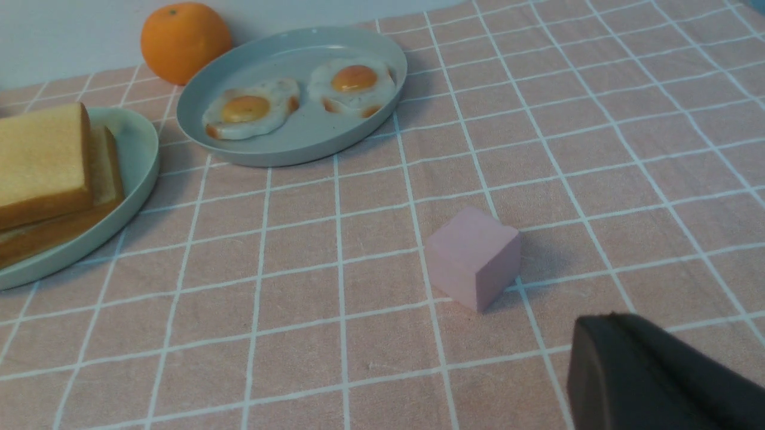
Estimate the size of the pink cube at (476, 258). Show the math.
True span ≈ 4.8 cm
Opposite edges: (436, 231), (511, 282)
Span in pixels = sqrt((511 - 436)^2 + (282 - 231)^2) = 91 px
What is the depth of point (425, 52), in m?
0.48
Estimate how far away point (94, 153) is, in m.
0.40
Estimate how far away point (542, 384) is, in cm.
24.5
